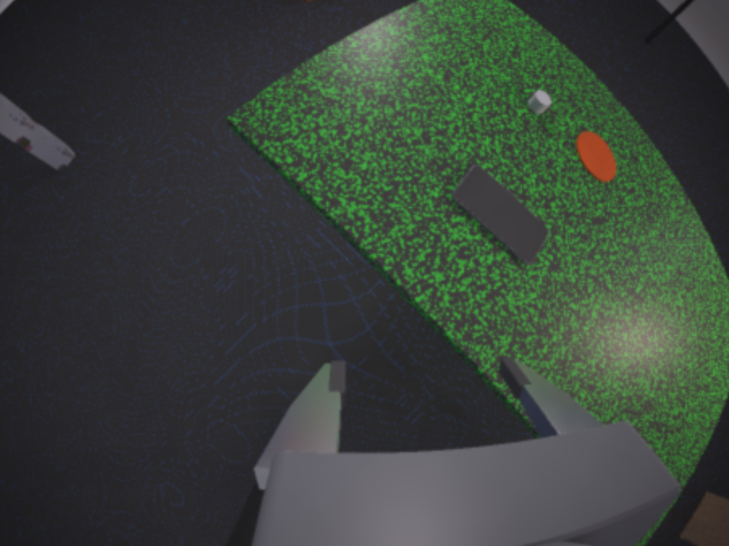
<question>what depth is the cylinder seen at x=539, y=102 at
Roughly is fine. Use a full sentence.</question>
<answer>Measured from the camera, the cylinder seen at x=539, y=102 is 45 cm away.</answer>
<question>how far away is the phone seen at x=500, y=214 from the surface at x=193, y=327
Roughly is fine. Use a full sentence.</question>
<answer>The segment joining the surface at x=193, y=327 and the phone seen at x=500, y=214 has a length of 100 cm.</answer>
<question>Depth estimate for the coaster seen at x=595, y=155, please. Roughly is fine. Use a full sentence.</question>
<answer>From the lens, the coaster seen at x=595, y=155 is about 47 cm away.</answer>
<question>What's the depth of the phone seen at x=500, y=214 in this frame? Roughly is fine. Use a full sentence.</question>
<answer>In this image, the depth of the phone seen at x=500, y=214 is roughly 42 cm.</answer>
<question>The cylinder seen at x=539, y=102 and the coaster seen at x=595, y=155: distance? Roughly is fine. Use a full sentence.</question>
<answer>Measured point to point, the cylinder seen at x=539, y=102 and the coaster seen at x=595, y=155 are 14 cm apart.</answer>
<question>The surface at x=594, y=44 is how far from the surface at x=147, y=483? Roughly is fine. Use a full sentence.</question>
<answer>The 3D distance between the surface at x=147, y=483 and the surface at x=594, y=44 comes to 327 cm.</answer>
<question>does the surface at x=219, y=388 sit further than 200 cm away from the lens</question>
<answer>No</answer>
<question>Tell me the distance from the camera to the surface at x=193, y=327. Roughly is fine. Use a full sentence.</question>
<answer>The distance between the lens and the surface at x=193, y=327 is 103 cm.</answer>
